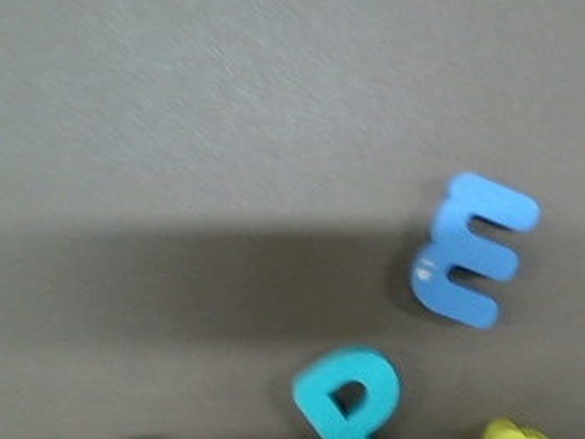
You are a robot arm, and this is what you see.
(1) Is pixel (326,258) in excess of 300 millimetres from the lens? (Y/N)
Solution: N
(2) Camera distance of pixel (363,140)? Answer in mm. Tell me briefly.
Solution: The range from the camera to pixel (363,140) is 163 millimetres.
(3) Compute the depth of pixel (64,162) in camera coordinates. Answer in mm. Tell me briefly.
Solution: The z-distance from the camera to pixel (64,162) is 162 millimetres.
(4) Report the point-to-point distance between pixel (363,140) and pixel (8,182). Answer in mm. Tell me briefly.
Solution: Straight-line distance, pixel (363,140) to pixel (8,182): 90 millimetres.
(5) Looking at this photo, what's the depth of pixel (290,211)? Answer in mm. Tell me briefly.
Solution: Pixel (290,211) is at a depth of 164 millimetres.
